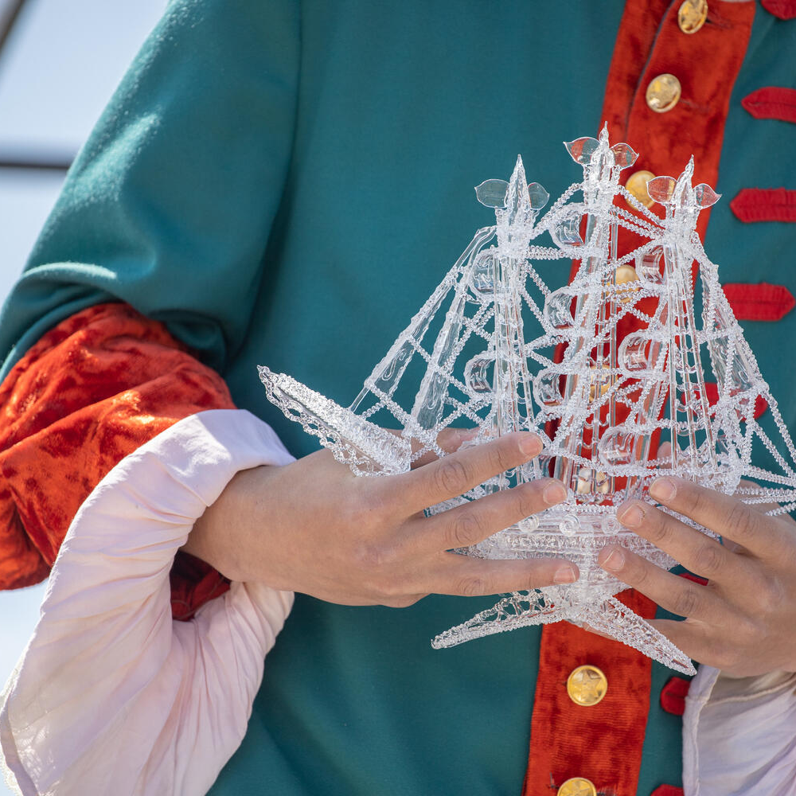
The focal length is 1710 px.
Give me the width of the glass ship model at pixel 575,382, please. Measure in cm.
21.8 cm
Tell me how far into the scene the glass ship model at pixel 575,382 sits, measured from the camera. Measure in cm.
73.2 cm
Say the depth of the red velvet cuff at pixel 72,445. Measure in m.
0.759 m
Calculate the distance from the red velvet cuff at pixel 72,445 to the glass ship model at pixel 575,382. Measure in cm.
22.6 cm
